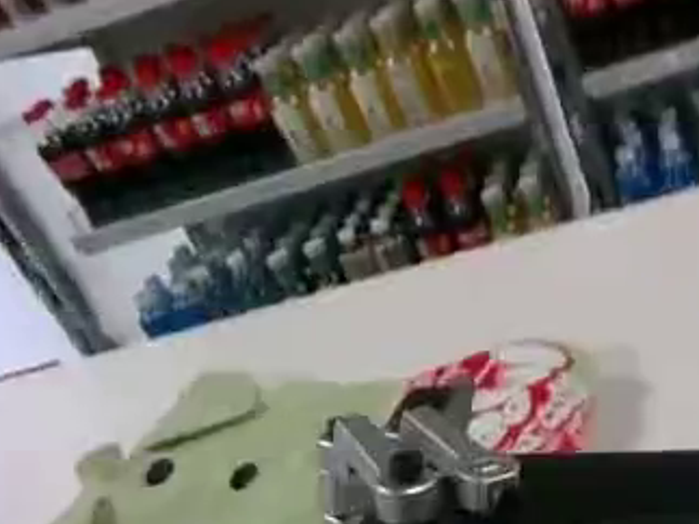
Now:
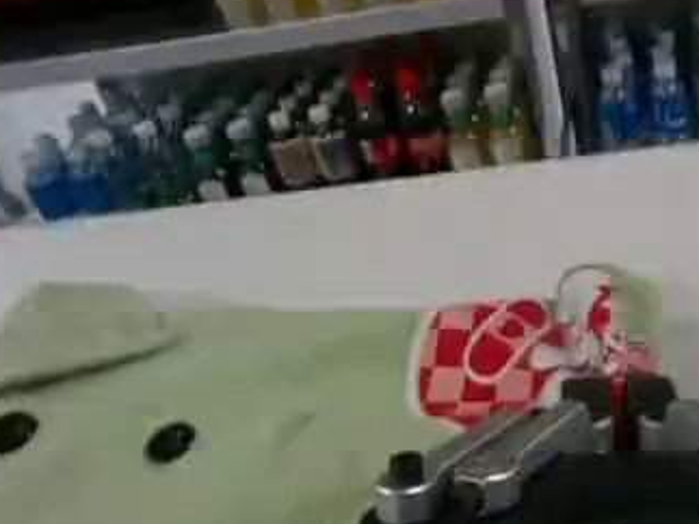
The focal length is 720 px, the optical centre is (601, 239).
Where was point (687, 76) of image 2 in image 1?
[691, 147]
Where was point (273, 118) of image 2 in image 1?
[341, 233]
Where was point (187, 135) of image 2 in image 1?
[270, 258]
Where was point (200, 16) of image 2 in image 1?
[275, 158]
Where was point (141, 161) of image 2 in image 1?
[234, 286]
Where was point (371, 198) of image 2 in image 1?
[450, 264]
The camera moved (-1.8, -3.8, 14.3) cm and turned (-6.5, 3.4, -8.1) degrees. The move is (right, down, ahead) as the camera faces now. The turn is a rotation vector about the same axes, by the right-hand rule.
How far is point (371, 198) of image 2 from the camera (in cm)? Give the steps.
Match in image 1: (450, 264)
Lens distortion: small
With the camera's turn undone = (450, 264) rotated by (6.5, -3.4, 8.1) degrees = (408, 157)
Disparity in y = 157 - 198 = -41 px
Pixels from centre = 157 - 239 = -82 px
Depth = (focal length * move down - pixels from centre * move ahead) / disparity = (720 * (-3.8) - (-82) * 14.3) / (-41) = (-2736 - (-1172.6)) / (-41) = -1563.4 / (-41) = 38.1 cm
